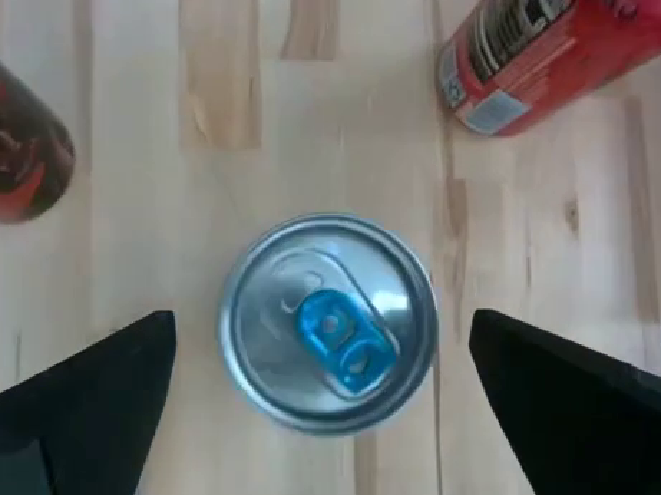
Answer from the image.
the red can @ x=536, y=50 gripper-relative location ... Right: 8.4 cm, up: 6.7 cm, forward: 9.8 cm
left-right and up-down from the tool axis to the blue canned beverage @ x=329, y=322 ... Left: 0.2 cm, up: 0.3 cm
